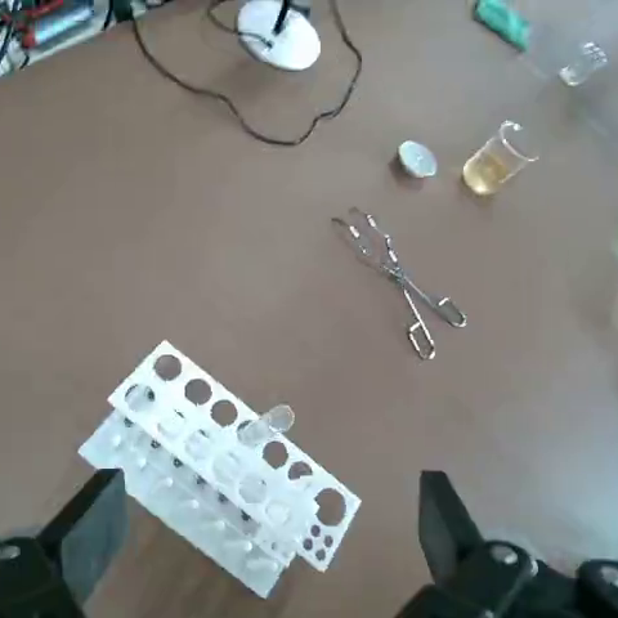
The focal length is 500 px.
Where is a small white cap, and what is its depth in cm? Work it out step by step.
Position in the image: (416, 157)
Edge pixels: (400, 143), (432, 175)
Apparent size = √((432 - 400)² + (175 - 143)²) = 45 px
Real size ≈ 7.1 cm
Distance = focal length · real size / apparent size = 500 · 7.1 / 45 = 78.9 cm
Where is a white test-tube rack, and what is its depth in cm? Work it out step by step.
Position in the image: (218, 469)
Edge pixels: (114, 390), (329, 565)
Apparent size = √((329 - 114)² + (565 - 390)²) = 277 px
Real size ≈ 22.3 cm
Distance = focal length · real size / apparent size = 500 · 22.3 / 277 = 40.3 cm
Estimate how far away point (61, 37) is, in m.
0.635
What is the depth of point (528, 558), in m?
0.095
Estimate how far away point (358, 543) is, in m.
0.520
